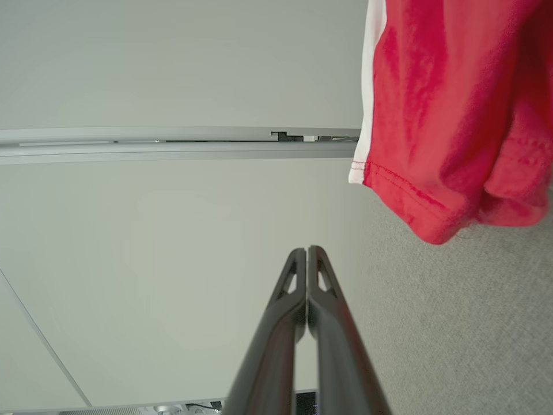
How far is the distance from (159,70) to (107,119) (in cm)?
11.5

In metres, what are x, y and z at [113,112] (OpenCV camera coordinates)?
(-0.255, -0.150, 0.464)

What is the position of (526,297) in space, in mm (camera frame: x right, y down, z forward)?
(133, 48, 135)

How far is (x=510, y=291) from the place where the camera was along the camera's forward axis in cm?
14.7

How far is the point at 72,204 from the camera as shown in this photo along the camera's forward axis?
0.533 m

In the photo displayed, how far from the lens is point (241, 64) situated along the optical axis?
0.446 meters

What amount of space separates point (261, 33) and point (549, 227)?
43.9 cm

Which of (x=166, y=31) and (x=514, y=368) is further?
(x=166, y=31)

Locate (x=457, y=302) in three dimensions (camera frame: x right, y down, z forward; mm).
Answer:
(133, 70, 195)

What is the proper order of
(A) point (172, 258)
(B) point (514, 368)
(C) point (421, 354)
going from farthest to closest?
1. (A) point (172, 258)
2. (C) point (421, 354)
3. (B) point (514, 368)

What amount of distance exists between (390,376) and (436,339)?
0.408 ft

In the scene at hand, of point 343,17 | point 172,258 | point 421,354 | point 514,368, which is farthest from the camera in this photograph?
point 172,258

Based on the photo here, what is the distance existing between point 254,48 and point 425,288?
409 mm

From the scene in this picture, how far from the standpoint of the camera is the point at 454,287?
0.200 meters

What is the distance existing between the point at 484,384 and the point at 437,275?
0.269 ft

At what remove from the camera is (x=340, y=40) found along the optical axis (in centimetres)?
42.6

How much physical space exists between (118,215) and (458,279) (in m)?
0.548

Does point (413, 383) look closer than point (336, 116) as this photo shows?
Yes

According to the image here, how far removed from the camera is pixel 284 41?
17.02 inches

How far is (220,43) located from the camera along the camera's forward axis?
0.432 meters

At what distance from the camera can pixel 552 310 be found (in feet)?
0.394

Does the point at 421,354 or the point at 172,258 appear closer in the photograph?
the point at 421,354

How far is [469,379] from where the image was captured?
0.583ft
